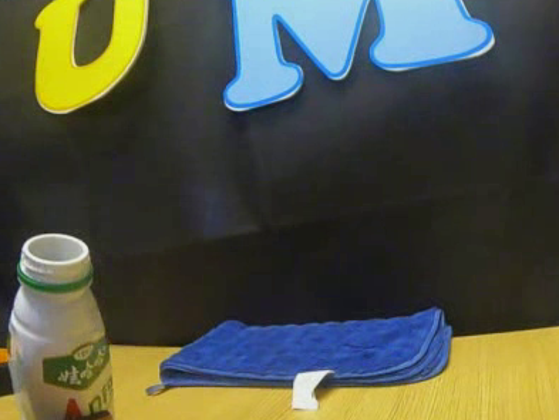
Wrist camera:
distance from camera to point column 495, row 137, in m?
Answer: 0.498 m
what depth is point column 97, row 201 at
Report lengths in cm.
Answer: 66.7 cm
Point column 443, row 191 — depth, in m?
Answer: 0.523 m
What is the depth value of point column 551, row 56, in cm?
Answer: 46.7 cm
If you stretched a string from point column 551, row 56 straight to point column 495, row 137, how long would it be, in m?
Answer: 0.146 m
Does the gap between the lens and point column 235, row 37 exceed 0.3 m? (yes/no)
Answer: yes
